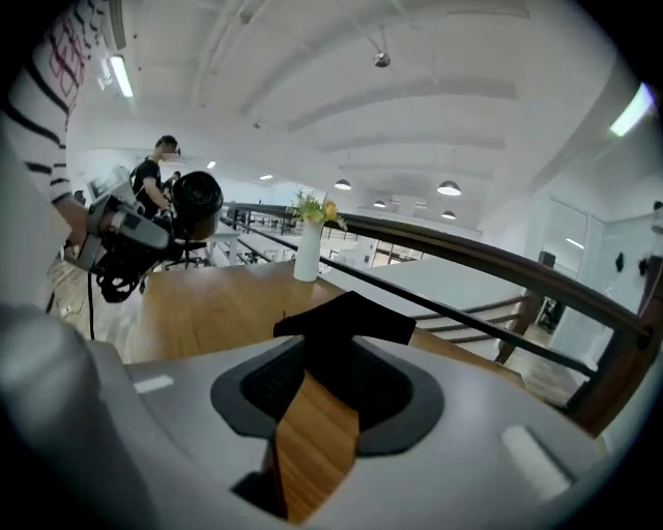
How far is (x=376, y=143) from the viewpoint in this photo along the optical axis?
3440mm

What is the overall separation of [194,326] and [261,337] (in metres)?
0.149

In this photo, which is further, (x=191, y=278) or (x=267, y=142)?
(x=267, y=142)

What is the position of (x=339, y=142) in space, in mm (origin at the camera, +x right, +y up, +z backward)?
(306, 3319, -3762)

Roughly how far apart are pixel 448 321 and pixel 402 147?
4.038 m

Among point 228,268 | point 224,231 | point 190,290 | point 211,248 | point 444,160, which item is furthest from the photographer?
point 444,160

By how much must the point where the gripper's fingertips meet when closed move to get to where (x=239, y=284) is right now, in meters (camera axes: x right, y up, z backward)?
(-0.283, -0.022, -0.366)

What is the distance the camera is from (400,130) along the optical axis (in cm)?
275.5

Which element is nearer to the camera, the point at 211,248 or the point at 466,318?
the point at 466,318

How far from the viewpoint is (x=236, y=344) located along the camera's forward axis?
25.1cm

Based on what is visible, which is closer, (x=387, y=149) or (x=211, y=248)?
(x=211, y=248)

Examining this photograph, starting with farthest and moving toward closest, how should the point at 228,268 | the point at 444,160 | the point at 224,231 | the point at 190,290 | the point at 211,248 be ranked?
the point at 444,160, the point at 211,248, the point at 224,231, the point at 228,268, the point at 190,290

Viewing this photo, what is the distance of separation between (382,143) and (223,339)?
4729 mm

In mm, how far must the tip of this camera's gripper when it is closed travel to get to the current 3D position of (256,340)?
240

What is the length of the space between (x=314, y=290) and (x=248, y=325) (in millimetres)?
268

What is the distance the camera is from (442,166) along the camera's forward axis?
325.5 centimetres

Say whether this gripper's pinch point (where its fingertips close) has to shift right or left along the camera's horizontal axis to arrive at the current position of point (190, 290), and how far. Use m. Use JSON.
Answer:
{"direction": "left", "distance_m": 0.391}

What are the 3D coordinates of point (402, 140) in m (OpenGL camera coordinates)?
(1.785, 2.919, -3.023)

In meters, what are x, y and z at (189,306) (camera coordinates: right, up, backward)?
(-0.339, -0.111, -0.301)

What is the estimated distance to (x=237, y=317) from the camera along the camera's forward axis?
324 mm

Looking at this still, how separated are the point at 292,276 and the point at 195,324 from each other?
395 mm

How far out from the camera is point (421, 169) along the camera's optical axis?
12.374ft

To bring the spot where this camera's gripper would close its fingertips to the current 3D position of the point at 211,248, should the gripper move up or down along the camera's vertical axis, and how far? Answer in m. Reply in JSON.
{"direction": "up", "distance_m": 0.265}

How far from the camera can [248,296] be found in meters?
0.416

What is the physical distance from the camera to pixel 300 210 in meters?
0.567

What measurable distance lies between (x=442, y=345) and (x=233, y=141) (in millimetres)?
5107

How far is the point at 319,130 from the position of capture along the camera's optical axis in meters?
3.465
